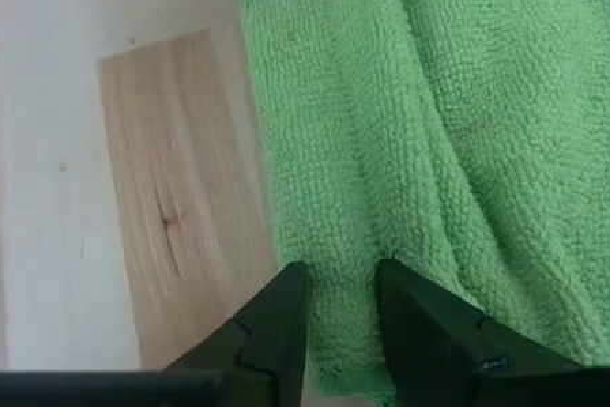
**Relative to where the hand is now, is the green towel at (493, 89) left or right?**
right

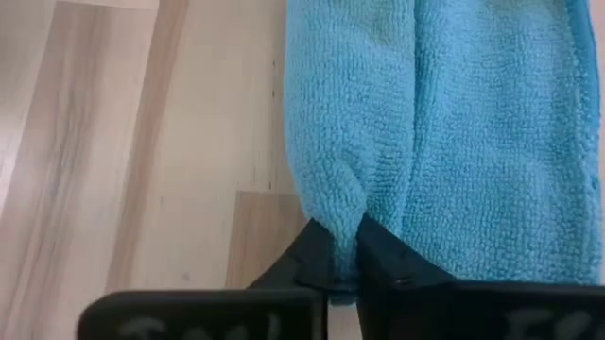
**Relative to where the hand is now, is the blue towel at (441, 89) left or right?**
right

